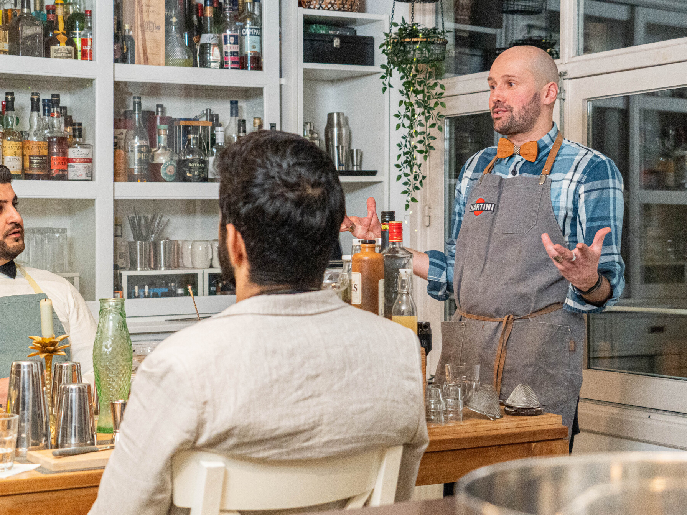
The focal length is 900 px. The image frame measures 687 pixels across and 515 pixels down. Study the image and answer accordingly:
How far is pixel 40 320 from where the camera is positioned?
106 inches

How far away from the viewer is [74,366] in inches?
65.9

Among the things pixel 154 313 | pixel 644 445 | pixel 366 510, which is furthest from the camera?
pixel 154 313

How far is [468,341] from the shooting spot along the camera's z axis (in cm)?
229

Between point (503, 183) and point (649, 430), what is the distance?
1003mm

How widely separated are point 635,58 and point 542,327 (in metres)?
1.12

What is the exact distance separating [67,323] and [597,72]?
1.98 m

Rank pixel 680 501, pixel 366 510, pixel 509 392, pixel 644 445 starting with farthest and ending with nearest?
pixel 644 445 > pixel 509 392 > pixel 366 510 > pixel 680 501

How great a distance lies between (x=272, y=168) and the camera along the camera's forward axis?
133 cm

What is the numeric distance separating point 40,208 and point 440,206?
1654mm

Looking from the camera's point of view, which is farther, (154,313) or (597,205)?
(154,313)

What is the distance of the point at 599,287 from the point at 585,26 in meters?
1.31

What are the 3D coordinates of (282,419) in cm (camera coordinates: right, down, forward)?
(-8, 22, 119)

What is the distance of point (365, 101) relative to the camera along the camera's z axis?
13.5 feet

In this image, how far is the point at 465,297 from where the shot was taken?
8.70 feet

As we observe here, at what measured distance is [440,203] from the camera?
385 cm

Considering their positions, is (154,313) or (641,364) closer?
(641,364)

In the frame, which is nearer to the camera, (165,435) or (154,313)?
(165,435)

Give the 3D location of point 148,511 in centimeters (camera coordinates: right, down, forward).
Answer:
(-26, 34, 121)

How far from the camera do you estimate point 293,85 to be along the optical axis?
12.6 ft

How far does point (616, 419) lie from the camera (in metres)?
3.09

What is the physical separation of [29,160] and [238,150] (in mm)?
2328

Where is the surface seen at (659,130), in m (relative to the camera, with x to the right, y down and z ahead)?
(1.03, -0.41, 2.99)
